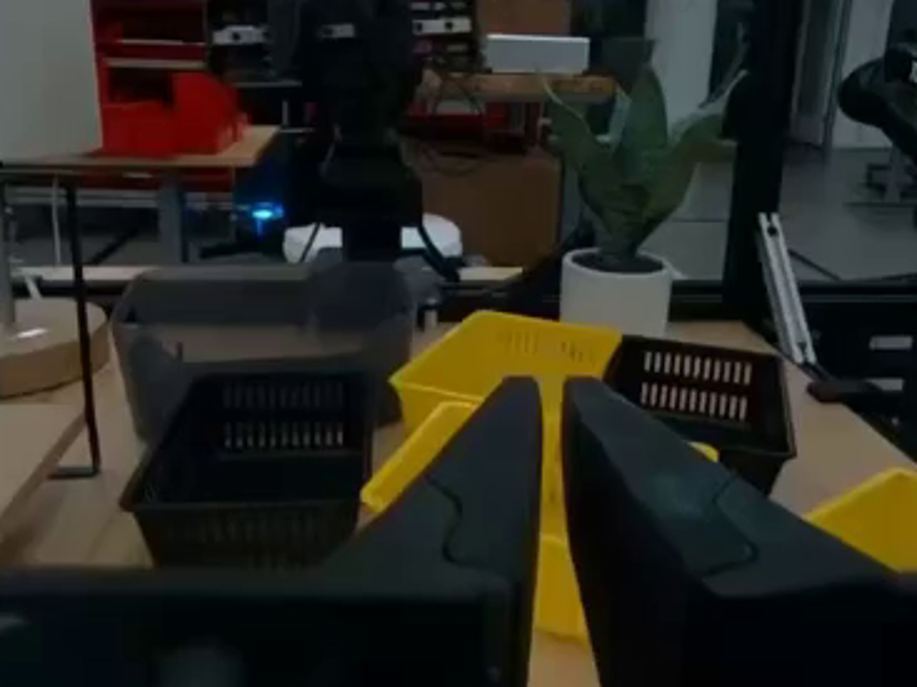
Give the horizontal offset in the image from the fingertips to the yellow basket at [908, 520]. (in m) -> 0.190 m to the right.
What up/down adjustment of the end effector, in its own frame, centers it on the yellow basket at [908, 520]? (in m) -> 0.185 m down.
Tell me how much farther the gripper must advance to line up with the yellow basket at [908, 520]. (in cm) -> 22.7 cm.
